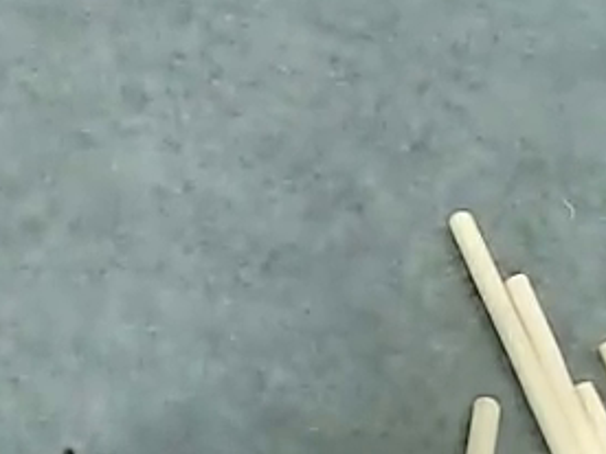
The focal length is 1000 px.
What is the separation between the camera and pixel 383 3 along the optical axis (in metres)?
0.222

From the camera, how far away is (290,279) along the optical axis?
0.192 meters

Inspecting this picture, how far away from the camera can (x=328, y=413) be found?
184 millimetres

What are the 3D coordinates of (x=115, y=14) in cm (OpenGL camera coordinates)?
(-3.7, 4.3, -20.0)

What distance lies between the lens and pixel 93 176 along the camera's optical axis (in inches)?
7.31

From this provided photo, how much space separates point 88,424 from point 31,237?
0.036 metres

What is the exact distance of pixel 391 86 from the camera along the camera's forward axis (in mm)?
215

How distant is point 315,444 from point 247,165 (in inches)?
2.19

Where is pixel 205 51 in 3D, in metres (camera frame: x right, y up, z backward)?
(-0.020, 0.035, -0.204)

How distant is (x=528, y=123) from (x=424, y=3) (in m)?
0.034

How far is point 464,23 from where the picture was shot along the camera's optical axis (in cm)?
22.6

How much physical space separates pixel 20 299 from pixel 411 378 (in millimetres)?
75

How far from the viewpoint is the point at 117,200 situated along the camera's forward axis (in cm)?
18.6

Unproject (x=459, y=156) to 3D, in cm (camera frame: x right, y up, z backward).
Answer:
(3.1, 1.4, -21.4)

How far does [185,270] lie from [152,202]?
0.015 m

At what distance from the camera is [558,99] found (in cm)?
22.6

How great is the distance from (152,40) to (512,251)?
0.274 ft

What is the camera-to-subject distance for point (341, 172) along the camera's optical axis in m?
0.204
